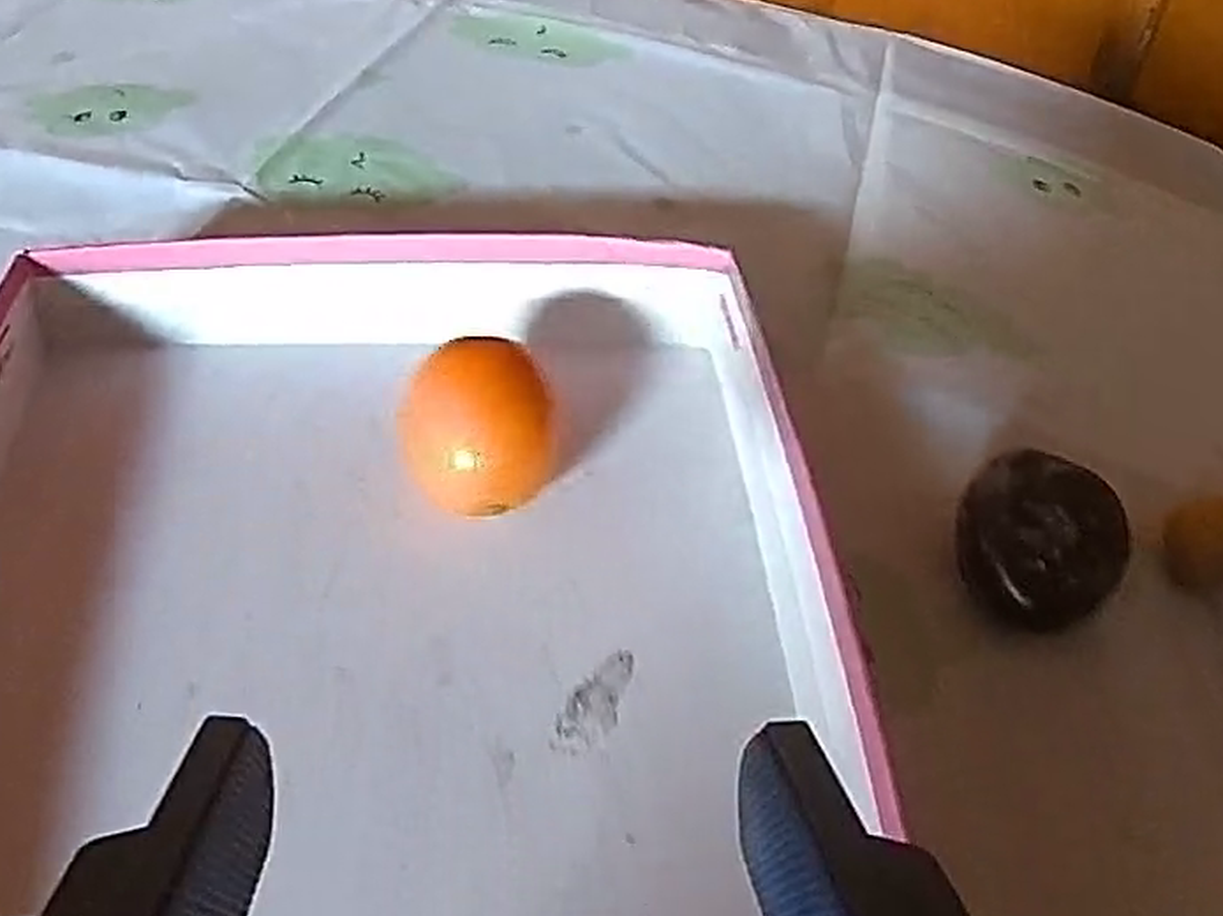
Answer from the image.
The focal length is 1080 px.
A bar sliding in from the left side of the image would reach which one last, the yellow-green fruit at (1199, 534) or the orange at (474, 407)?
the yellow-green fruit
Is a leftward sweep from the image centre the one that risks meeting the yellow-green fruit at (1199, 534)?
no
